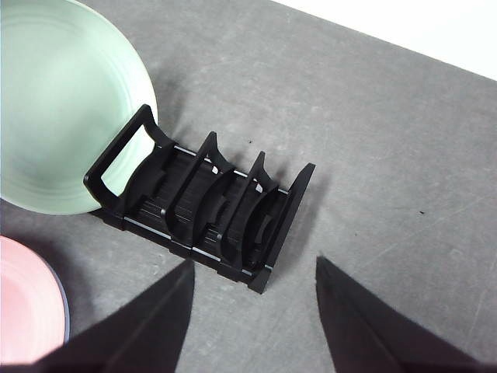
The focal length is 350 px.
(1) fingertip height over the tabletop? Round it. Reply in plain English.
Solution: I'd estimate 24cm.
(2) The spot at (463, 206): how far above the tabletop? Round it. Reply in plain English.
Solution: Its height is 0cm.
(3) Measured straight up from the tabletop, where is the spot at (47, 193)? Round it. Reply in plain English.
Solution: It's 6cm up.
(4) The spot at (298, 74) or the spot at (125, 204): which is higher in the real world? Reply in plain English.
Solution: It's the spot at (125, 204).
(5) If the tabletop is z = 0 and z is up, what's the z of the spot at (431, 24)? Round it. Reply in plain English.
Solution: Its height is 5cm.
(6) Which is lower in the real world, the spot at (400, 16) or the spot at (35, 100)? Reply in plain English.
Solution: The spot at (400, 16) is lower.
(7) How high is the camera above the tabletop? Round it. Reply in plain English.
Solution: The camera is at 36cm.
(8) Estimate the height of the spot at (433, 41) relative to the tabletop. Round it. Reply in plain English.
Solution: Its height is 2cm.
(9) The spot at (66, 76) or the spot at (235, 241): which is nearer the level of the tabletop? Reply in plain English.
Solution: The spot at (235, 241) is lower.
